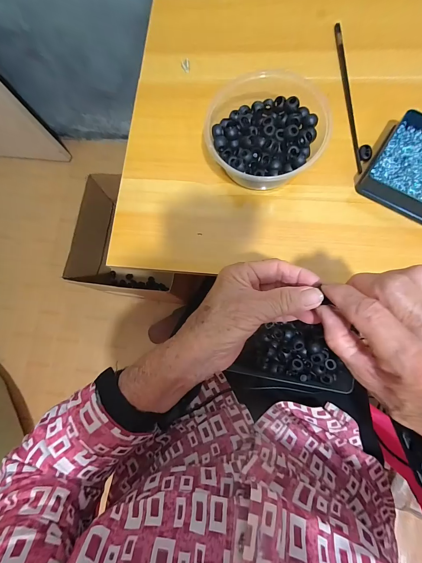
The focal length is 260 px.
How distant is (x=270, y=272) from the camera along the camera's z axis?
0.232m

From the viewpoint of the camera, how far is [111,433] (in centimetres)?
22.7

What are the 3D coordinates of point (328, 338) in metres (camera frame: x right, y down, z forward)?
(0.092, 0.044, 0.201)

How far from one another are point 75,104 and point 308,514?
3.809 feet

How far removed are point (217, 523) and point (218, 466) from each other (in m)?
0.063

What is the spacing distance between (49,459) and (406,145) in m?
0.517

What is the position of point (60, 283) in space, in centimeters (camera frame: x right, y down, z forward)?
(-51.9, 0.7, 89.3)

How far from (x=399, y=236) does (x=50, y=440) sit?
17.02 inches

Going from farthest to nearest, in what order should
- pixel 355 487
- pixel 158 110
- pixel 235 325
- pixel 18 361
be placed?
pixel 18 361 > pixel 158 110 > pixel 355 487 > pixel 235 325

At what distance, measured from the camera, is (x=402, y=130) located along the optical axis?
32.8cm

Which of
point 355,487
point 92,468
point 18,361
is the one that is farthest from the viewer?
point 18,361

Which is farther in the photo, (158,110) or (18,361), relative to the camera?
(18,361)

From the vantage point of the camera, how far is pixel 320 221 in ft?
1.082

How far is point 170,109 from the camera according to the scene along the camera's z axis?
384 mm

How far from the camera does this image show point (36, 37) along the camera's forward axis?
2.252ft

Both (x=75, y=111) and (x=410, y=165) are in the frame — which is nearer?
(x=410, y=165)

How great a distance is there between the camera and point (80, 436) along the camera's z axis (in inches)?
9.04

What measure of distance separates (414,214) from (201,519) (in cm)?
38.6

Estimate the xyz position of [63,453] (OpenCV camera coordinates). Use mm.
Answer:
(-132, 154, 230)

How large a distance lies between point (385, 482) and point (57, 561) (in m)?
0.359

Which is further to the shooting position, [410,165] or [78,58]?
[78,58]

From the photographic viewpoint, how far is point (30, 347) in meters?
0.853

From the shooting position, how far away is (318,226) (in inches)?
12.91
